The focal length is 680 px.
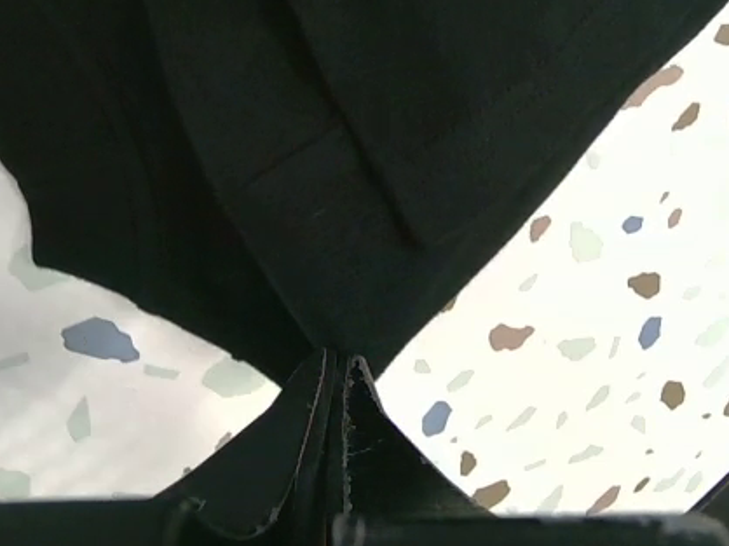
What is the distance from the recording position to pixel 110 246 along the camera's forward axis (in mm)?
174

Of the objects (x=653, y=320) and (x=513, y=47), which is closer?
(x=513, y=47)

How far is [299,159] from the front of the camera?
0.593 feet

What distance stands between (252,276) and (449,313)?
3.03 inches

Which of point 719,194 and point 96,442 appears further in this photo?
point 719,194

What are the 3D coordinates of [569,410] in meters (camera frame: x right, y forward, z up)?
(0.085, 0.283, -0.057)

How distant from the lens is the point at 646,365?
0.289 m

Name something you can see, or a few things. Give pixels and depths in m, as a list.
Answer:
- black t-shirt [381, 58]: 0.181 m

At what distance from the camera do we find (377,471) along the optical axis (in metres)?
0.084

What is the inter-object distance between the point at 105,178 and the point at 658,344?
22.9 centimetres

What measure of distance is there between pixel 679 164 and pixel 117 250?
194mm

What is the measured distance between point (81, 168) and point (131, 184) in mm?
12

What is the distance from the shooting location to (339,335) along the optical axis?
190mm

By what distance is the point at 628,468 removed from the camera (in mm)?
320

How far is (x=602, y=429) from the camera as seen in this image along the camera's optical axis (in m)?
0.298

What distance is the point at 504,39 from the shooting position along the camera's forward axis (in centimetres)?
18.9

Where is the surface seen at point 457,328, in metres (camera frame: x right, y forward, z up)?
(0.033, 0.238, -0.019)

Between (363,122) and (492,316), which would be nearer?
(363,122)
